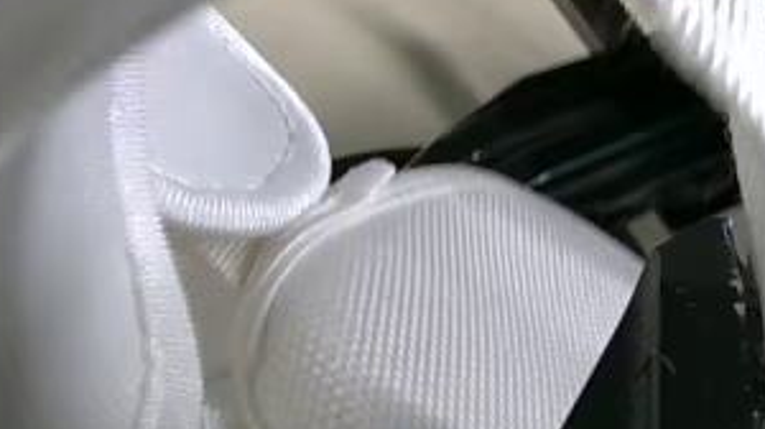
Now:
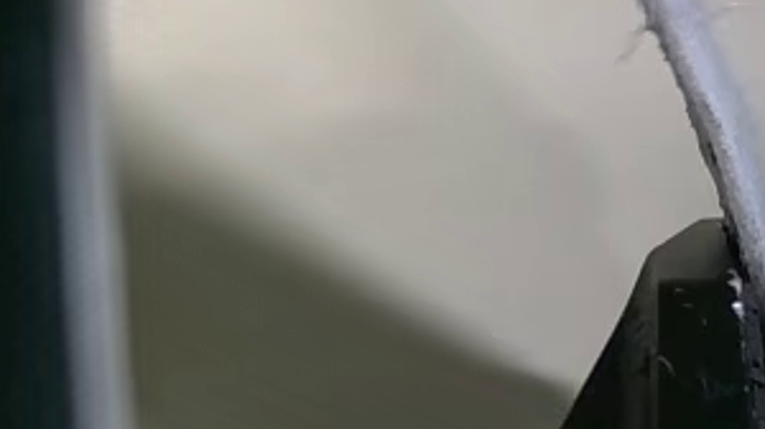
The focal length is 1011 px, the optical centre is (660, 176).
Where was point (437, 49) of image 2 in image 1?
out of view
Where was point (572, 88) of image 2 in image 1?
out of view
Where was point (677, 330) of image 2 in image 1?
on the gripper
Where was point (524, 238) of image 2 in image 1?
out of view
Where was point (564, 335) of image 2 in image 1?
out of view
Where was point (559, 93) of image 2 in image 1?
out of view
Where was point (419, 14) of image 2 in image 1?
out of view
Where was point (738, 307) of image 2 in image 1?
on the gripper
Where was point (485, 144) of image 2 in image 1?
out of view
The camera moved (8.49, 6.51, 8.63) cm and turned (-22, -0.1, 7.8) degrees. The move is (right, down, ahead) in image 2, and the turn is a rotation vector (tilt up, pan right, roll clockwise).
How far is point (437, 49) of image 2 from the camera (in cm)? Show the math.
Same point in image 1: out of view, so can't triangulate
Estimated depth ~ 13.1 cm
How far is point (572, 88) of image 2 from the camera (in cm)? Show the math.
Same point in image 1: out of view, so can't triangulate
Estimated depth ~ 14.0 cm
